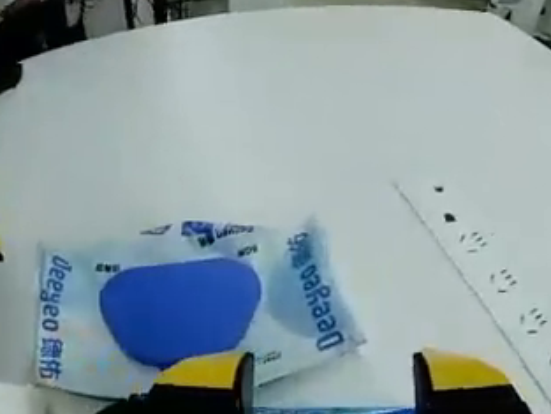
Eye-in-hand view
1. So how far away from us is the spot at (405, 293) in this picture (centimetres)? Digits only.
25.7
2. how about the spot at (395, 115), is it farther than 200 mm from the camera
Yep
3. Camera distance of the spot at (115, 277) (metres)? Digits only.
0.247
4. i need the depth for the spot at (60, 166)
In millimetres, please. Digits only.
336
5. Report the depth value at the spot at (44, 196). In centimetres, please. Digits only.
31.0
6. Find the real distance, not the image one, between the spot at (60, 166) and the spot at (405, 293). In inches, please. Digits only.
13.5
